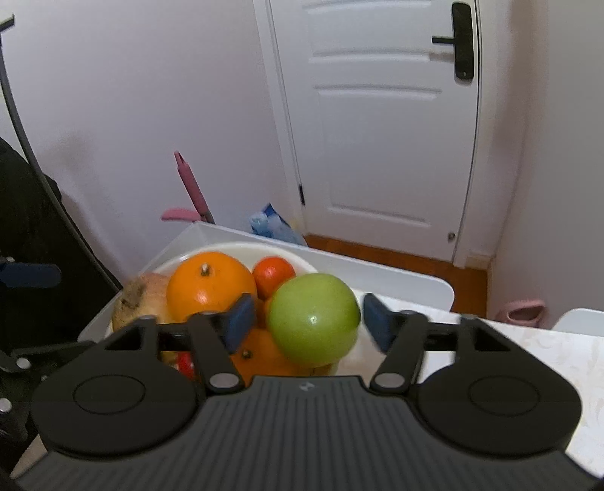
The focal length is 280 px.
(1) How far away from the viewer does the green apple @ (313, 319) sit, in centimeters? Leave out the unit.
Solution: 11.6
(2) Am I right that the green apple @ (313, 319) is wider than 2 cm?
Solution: Yes.
